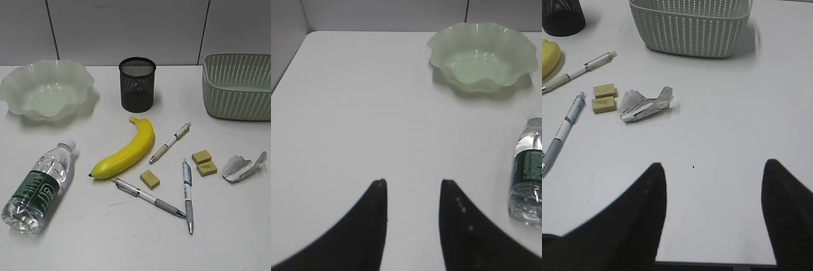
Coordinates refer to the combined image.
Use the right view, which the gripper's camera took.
gripper has to go right for the paper at (644,104)? (yes/no)
Answer:
No
Along the approach direction, how far must the gripper still advance to reach the paper at (644,104) (millimetres)?
Answer:
286
